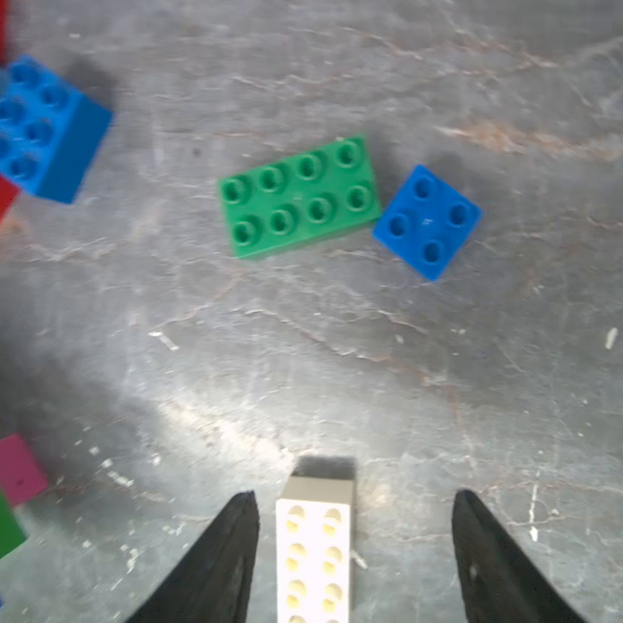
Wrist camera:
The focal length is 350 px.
To touch the small blue brick located at 428,221, the robot must shift its gripper 2.8 cm to the right, 5.6 cm up and 7.4 cm forward.
To aim the arm at the white brick located at 313,556, jog it 1.8 cm to the left and 6.8 cm down.
Laterally, the green brick located at 301,196 lies away from the gripper tips by 2.2 cm to the left.
The photo places the green brick located at 301,196 at a depth of 14.1 cm.
The approach-axis offset between the TCP and the white brick located at 313,556 is 2.8 cm.
On the wrist cam picture, the green brick located at 301,196 is away from where the fingers aim, vertically, by 6.3 cm up.
